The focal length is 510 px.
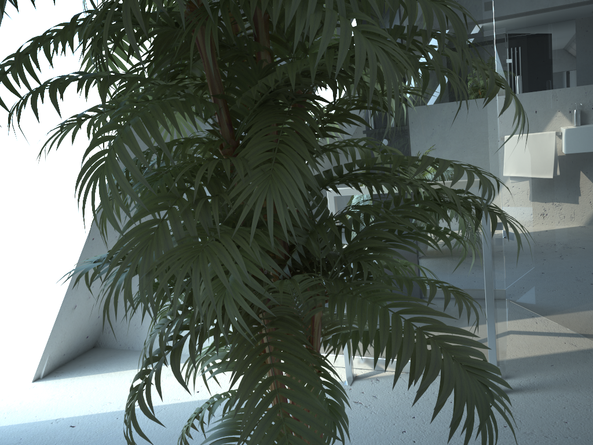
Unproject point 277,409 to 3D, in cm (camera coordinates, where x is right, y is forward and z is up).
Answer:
(-3, 85, -31)

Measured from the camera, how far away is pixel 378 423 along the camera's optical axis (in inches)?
76.3

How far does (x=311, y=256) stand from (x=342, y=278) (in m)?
0.08

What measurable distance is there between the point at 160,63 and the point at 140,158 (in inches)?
18.0

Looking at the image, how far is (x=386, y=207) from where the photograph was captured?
1.05 meters

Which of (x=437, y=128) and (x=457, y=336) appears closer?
(x=457, y=336)

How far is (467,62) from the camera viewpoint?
979 mm

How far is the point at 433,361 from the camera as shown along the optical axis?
29.3 inches

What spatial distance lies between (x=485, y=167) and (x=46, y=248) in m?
1.98

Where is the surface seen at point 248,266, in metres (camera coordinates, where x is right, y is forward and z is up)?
(-0.08, 0.84, -0.07)

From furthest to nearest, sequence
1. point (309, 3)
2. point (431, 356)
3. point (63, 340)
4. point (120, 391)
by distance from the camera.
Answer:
point (63, 340) → point (120, 391) → point (431, 356) → point (309, 3)

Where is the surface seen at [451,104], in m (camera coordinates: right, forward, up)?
(0.60, 2.00, 0.46)

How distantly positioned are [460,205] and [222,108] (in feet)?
1.60

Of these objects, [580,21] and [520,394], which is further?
[580,21]

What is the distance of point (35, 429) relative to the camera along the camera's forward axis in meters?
2.18

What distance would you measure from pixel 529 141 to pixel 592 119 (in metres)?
0.43

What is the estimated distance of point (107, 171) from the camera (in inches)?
29.2

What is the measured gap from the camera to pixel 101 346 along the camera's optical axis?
3.02 metres

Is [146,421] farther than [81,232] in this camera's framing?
No

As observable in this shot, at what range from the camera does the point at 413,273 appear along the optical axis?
3.65ft

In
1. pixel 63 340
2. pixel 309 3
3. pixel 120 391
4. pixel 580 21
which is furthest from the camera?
pixel 63 340

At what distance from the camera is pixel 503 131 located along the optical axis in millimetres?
2836

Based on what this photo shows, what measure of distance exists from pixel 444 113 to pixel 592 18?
2.55 ft
